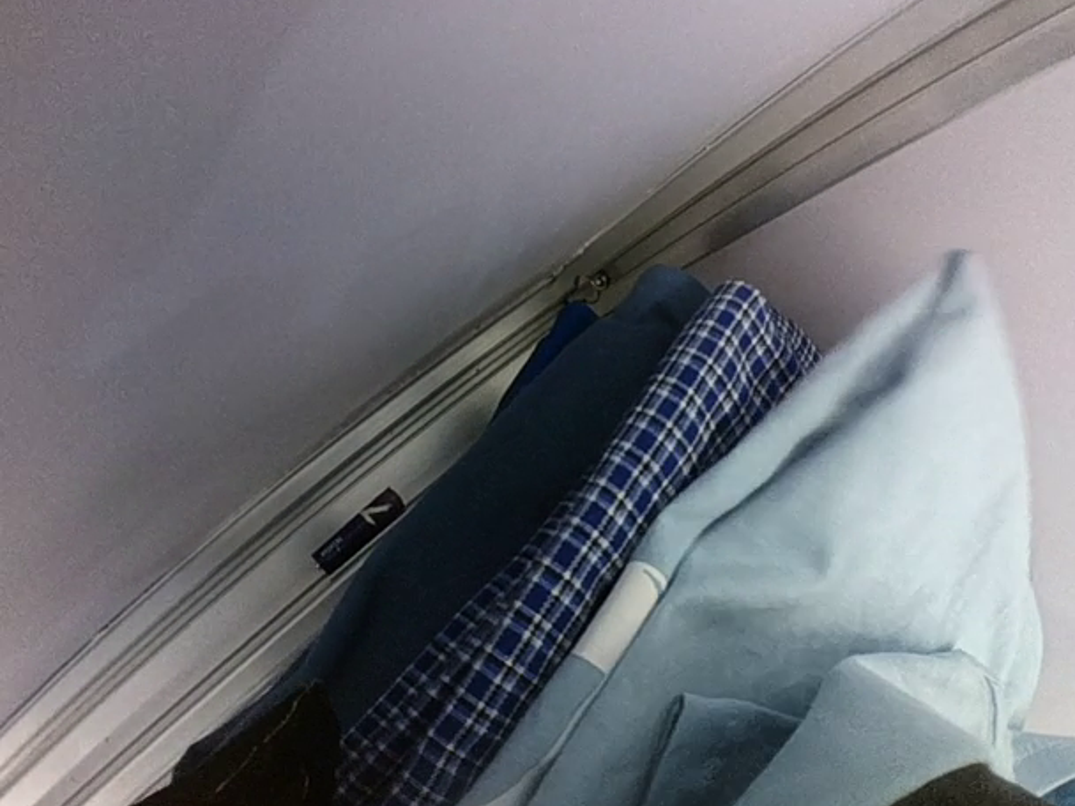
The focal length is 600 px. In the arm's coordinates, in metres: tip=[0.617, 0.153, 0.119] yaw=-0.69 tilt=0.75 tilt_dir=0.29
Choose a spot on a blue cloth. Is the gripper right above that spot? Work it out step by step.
Blue cloth: pixel (571, 317)
Where the gripper would land: (582, 726)
Offset right in the image: about 0.033 m
Offset up in the image: about 0.098 m
Image right, in the arm's axes = (cos(yaw), sin(yaw)) = (cos(-0.69), sin(-0.69)) = (0.771, -0.637)
Image up, in the arm's axes = (-sin(yaw), cos(yaw)) = (0.637, 0.771)
Move = offset right * image right + offset up * image up = 0.033 * (0.771, -0.637) + 0.098 * (0.637, 0.771) = (0.088, 0.055) m
Goal = tip + move = (0.617, 0.153) + (0.088, 0.055) = (0.705, 0.208) m
Length of the move = sqrt(0.088^2 + 0.055^2) = 0.104 m
Lined up (within 0.02 m)? 0.104 >= 0.02, so no
